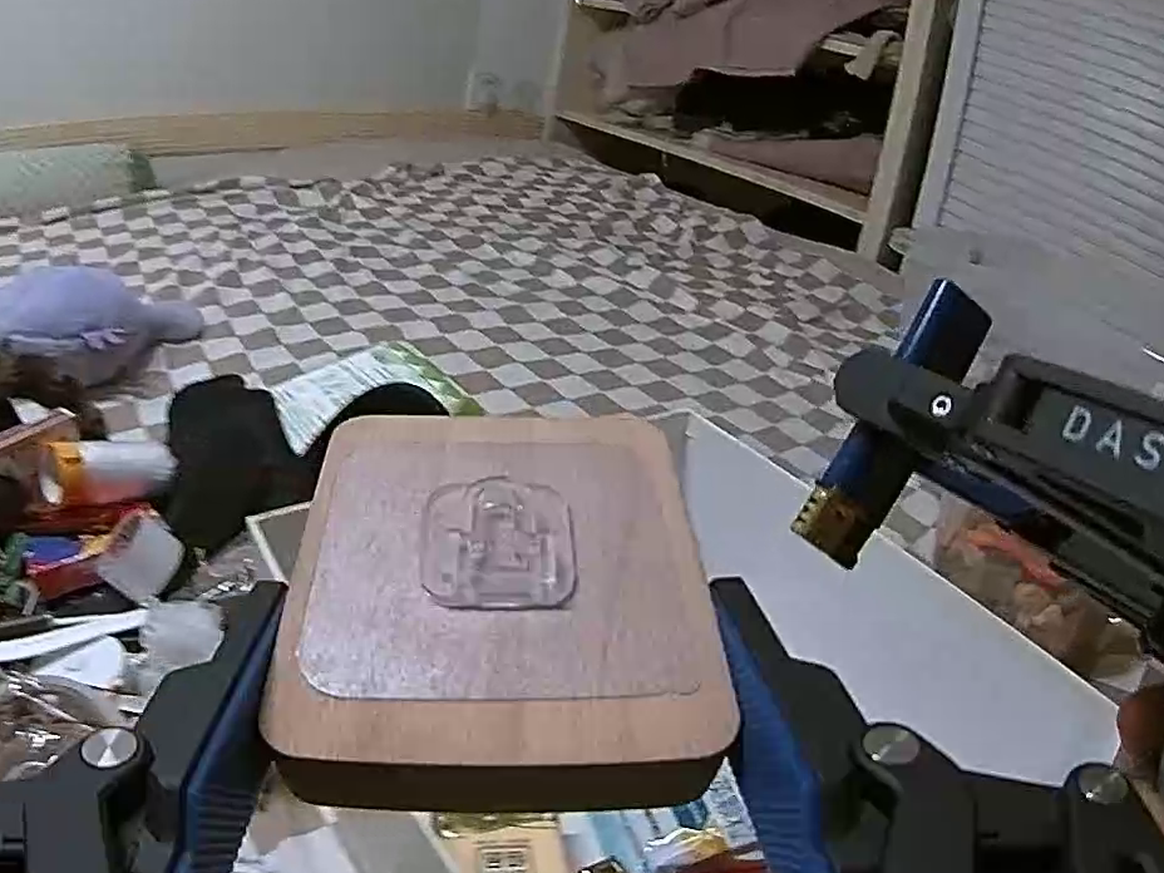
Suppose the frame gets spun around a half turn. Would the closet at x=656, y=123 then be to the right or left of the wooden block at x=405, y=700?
Left

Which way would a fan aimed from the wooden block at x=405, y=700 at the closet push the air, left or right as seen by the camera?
Right

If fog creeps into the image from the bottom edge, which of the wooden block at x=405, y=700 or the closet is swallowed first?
The wooden block

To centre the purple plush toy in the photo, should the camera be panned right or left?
Left

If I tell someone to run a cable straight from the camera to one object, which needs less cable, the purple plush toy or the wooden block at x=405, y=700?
The wooden block

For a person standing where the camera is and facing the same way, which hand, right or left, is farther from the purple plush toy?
Right

